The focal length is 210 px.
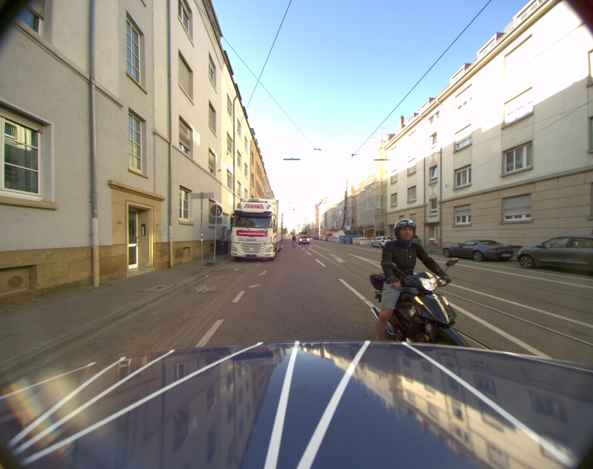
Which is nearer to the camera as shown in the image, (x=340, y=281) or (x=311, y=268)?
(x=340, y=281)

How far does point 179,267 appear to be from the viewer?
9.82 meters

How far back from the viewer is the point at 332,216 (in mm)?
61052

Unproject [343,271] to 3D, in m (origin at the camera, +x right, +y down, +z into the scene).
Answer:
(2.01, 1.53, 9.12)

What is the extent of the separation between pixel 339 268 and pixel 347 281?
7.76ft

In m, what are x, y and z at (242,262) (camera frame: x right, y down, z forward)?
(-3.37, 1.55, 12.64)

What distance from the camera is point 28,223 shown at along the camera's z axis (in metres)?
4.23

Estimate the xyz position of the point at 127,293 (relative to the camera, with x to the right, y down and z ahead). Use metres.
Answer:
(-4.55, 1.52, 5.57)

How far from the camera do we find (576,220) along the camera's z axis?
1066 centimetres

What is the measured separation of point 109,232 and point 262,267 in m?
6.20

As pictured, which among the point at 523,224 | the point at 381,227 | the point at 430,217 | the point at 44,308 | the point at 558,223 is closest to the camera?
the point at 44,308

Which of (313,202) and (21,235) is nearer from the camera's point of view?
(21,235)

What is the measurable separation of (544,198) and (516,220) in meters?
2.04

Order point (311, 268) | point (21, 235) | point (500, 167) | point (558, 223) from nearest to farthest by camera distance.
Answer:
point (21, 235), point (311, 268), point (558, 223), point (500, 167)

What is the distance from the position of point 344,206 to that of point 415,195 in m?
20.9

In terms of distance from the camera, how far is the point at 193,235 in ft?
37.8

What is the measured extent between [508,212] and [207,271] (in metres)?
19.1

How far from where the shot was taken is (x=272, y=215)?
39.0ft

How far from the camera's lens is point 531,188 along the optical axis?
1262cm

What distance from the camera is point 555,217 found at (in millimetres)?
11524

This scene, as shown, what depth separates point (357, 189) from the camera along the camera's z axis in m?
44.8

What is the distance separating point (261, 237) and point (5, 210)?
27.5ft

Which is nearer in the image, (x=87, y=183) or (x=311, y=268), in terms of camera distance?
(x=87, y=183)
